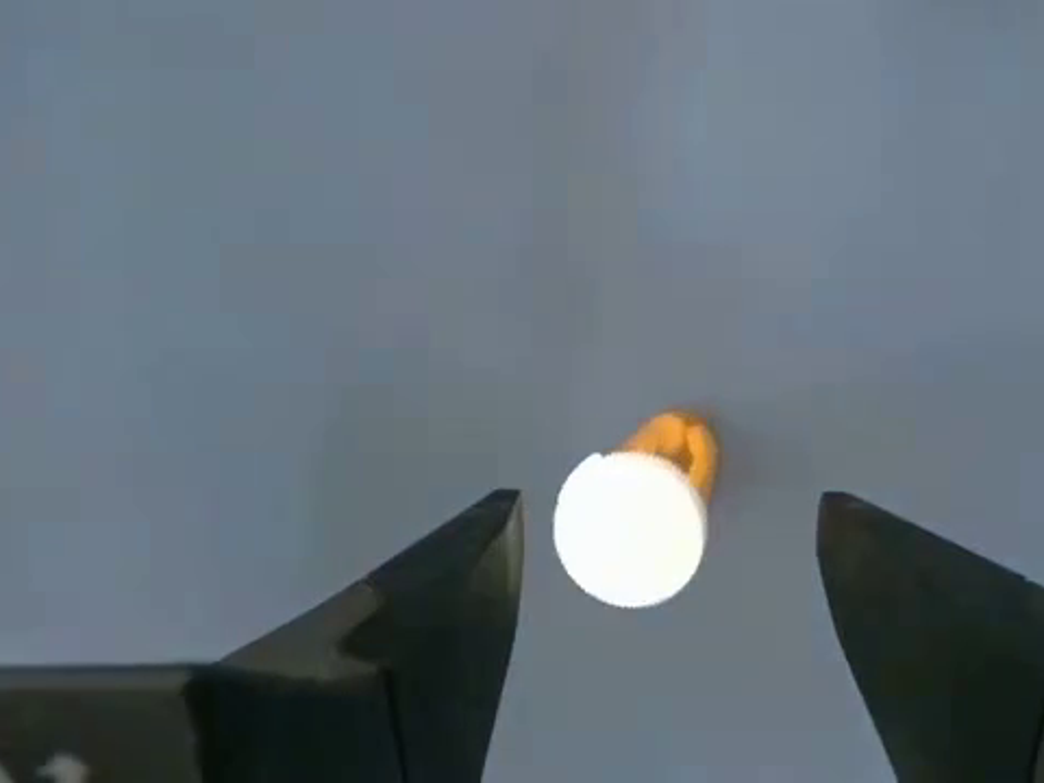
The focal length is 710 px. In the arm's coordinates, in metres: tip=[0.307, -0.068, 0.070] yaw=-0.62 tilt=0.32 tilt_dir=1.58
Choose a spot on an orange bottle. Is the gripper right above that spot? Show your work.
Orange bottle: at (636, 518)
Where the gripper would land: (676, 514)
Gap right in the image ~ -0.007 m
Gap up in the image ~ -0.001 m
Image right, in the arm's axes = (cos(yaw), sin(yaw)) = (cos(-0.62), sin(-0.62)) = (0.814, -0.581)
Image up, in the arm's axes = (-sin(yaw), cos(yaw)) = (0.581, 0.814)
Move = gap right * image right + gap up * image up = -0.007 * (0.814, -0.581) + (-0.001) * (0.581, 0.814) = (-0.006, 0.003) m
Goal = tip + move = (0.307, -0.068) + (-0.006, 0.003) = (0.301, -0.065) m
Length of the move = sqrt((-0.006)**2 + 0.003**2) = 0.007 m
Lined up (within 0.02 m)? 0.007 < 0.02, so yes
